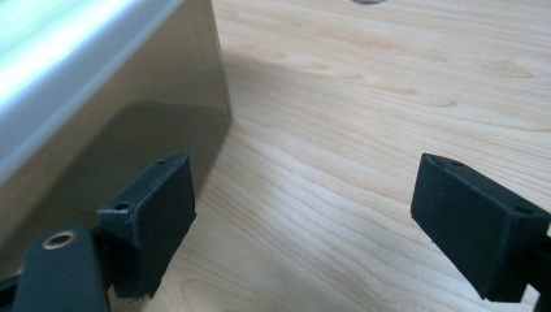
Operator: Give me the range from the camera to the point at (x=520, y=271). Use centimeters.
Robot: Approximately 6.6 centimeters.
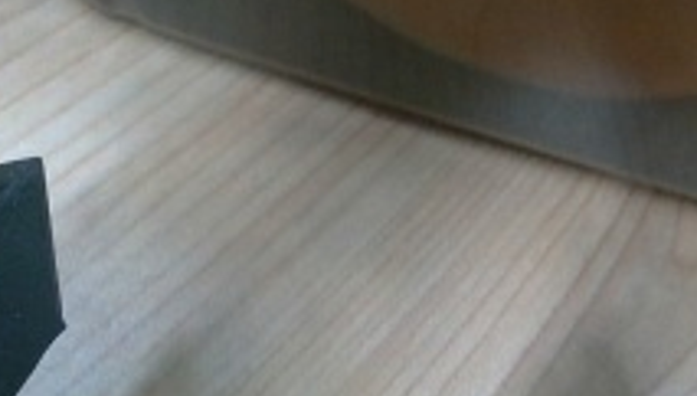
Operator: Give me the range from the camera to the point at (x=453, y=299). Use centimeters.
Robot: Approximately 12.2 centimeters.
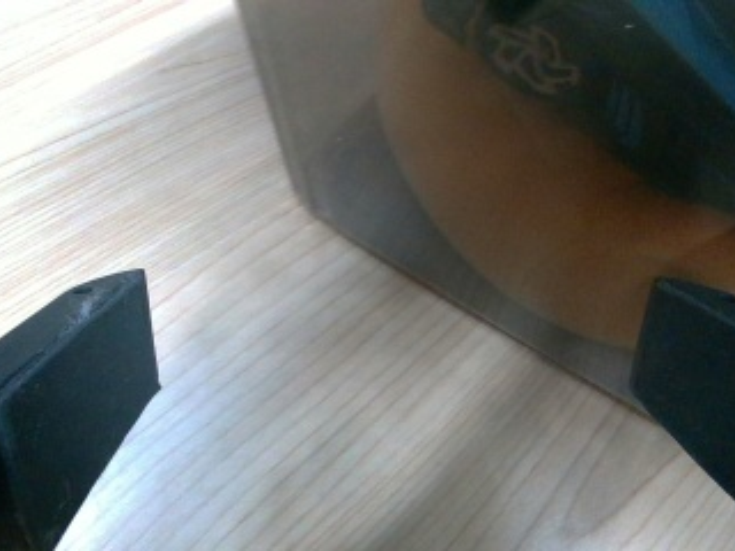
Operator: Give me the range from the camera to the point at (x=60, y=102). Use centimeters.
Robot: Approximately 20.3 centimeters.
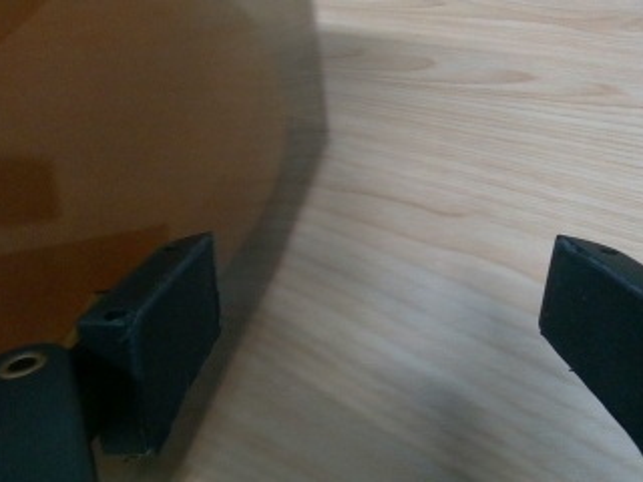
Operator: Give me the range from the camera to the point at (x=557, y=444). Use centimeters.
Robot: Approximately 11.4 centimeters.
